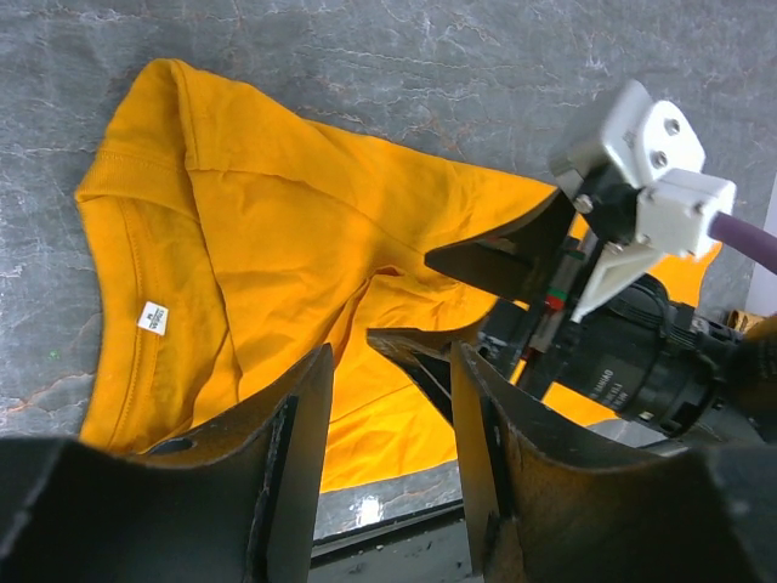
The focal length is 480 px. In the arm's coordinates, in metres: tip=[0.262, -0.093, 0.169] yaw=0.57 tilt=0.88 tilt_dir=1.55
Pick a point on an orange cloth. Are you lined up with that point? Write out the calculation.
Orange cloth: at (279, 230)
Spot straight below the gripper: (248, 288)
Offset right in the picture ≈ 0.017 m
Offset up in the picture ≈ 0.033 m
Picture right, in the arm's axes = (cos(yaw), sin(yaw)) = (cos(0.57), sin(0.57)) = (0.842, 0.540)
Picture up, in the arm's axes = (-sin(yaw), cos(yaw)) = (-0.540, 0.842)
Move = offset right × picture right + offset up × picture up = 0.017 × (0.842, 0.540) + 0.033 × (-0.540, 0.842) = (-0.004, 0.037) m
New position = tip + move = (0.262, -0.093) + (-0.004, 0.037) = (0.258, -0.056) m
Distance to move = √((-0.004)² + 0.037²) = 0.037 m
Lined up (within 0.02 m)? 0.037 ≥ 0.02, so no
